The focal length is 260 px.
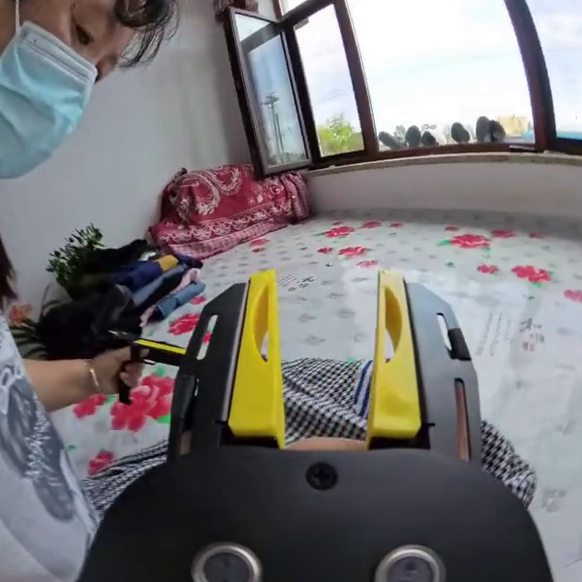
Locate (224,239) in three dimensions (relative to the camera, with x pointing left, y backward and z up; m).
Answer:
(0.429, -1.623, 0.321)

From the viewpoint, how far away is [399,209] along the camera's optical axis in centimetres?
143.0

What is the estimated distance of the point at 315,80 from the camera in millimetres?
1601

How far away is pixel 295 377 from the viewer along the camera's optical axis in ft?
1.65

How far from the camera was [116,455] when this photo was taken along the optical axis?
1.254ft

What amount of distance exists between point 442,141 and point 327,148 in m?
0.91

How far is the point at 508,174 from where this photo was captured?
0.90 metres

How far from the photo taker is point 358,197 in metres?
1.61

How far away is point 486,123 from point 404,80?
1.881ft

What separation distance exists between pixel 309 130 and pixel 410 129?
0.82 metres

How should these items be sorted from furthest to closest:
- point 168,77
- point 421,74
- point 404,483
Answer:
point 168,77
point 421,74
point 404,483

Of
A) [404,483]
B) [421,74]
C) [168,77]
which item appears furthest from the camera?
[168,77]

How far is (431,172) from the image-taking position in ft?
3.94

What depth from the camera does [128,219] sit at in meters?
1.68

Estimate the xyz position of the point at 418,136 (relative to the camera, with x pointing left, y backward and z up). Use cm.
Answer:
(-77.3, -131.2, 94.8)

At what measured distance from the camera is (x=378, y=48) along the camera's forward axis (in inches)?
45.54

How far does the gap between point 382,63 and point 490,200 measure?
1101 mm

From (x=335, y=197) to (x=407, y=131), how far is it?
2.187 ft

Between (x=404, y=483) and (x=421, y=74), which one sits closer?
(x=404, y=483)

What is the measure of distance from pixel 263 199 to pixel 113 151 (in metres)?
1.19

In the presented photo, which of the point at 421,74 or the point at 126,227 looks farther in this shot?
the point at 126,227

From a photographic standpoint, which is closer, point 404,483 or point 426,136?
point 404,483

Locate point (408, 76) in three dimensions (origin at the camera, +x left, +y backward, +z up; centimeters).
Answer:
(-69.1, -115.3, 130.0)
